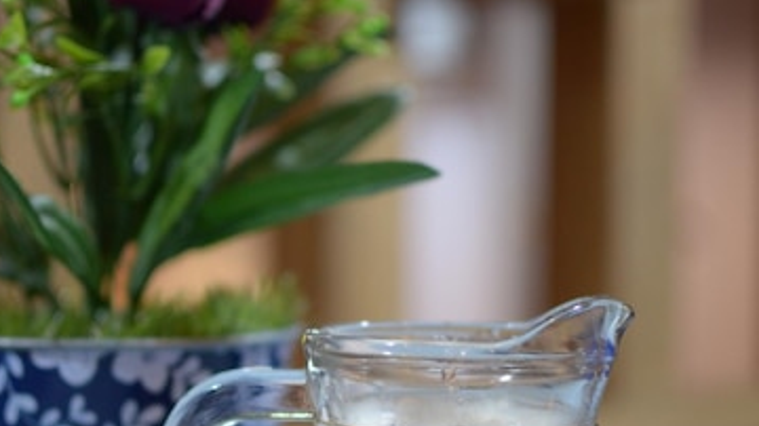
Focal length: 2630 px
- What's the range from the camera to the green leaf @ (296, 197), in mm? A rough figure will do. Digits only.
= 722
